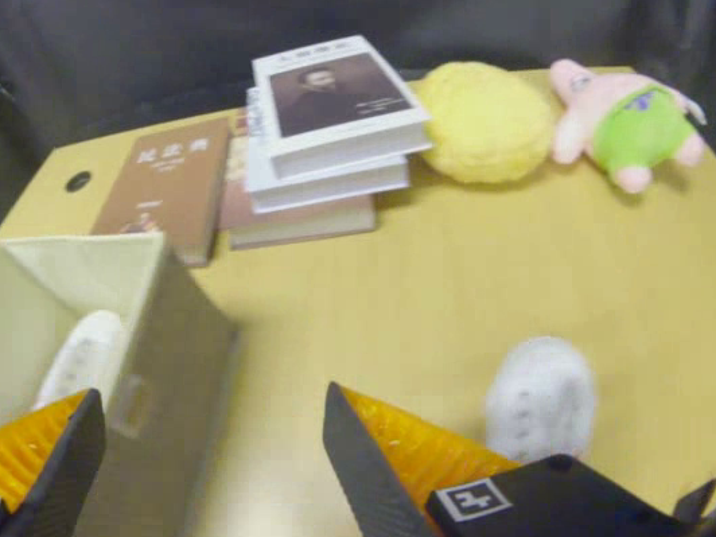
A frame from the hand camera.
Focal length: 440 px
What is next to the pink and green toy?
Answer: A fluffy yellow plush
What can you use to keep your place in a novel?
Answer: A bookmark
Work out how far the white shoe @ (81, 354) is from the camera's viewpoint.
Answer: 35.3 centimetres
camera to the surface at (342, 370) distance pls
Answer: 38.0 centimetres
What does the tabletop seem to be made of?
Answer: Light wood or wood laminate
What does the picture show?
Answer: A gripper with orange pads is over a light wooden table holding books, plush toys, a white shoe-like item and an open box with a similar item inside.
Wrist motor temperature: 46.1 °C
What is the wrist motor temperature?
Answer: The wrist motor temperature is 46.1 °C.
